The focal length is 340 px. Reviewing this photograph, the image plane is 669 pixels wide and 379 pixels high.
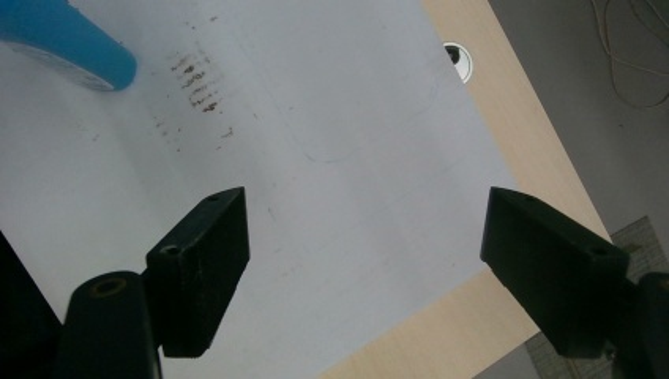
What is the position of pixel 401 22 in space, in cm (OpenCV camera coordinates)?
(7.7, -18.8, 38.7)

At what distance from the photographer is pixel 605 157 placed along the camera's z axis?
1.219 meters

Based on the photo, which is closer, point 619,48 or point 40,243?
point 40,243

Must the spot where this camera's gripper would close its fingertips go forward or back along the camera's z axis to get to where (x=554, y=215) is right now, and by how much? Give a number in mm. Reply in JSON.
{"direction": "back", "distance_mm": 30}

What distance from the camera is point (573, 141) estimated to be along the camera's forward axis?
3.944ft

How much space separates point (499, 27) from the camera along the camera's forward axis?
432mm

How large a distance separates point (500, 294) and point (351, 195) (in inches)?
9.14

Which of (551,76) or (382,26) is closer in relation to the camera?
(382,26)

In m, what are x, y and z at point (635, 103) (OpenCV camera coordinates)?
(1.095, -0.312, 1.238)

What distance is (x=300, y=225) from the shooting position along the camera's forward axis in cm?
37.5

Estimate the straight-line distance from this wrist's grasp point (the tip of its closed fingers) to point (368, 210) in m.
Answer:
0.274

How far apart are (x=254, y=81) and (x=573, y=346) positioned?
1.175ft

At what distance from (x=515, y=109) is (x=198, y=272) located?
459 millimetres

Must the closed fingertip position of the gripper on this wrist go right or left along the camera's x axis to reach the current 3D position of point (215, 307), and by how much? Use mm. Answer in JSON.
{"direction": "left", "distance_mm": 36}

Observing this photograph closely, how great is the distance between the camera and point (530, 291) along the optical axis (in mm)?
84

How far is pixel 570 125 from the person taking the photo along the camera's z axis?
3.939 feet

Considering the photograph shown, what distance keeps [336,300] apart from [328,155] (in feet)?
0.529

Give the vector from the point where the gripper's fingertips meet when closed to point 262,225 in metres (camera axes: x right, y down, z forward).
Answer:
(-0.085, 0.032, 0.257)

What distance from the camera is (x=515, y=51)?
1.173 meters

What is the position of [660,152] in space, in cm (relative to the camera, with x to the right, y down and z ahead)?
(119.8, -13.5, 125.1)

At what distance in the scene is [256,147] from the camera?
0.368 metres

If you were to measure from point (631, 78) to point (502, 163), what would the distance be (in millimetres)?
1268

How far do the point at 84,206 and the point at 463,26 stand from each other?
476mm

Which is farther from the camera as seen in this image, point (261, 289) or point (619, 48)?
point (619, 48)

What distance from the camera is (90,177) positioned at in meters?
0.348
